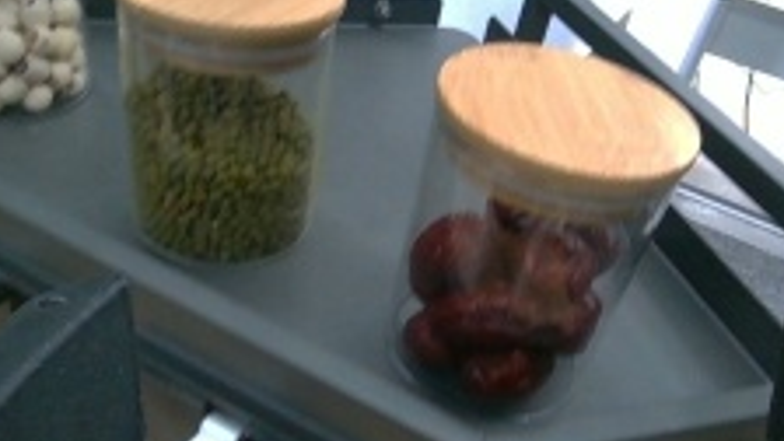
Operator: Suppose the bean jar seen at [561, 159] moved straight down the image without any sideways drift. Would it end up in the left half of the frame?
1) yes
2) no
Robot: 2)
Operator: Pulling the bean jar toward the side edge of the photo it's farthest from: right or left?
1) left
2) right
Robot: 1)
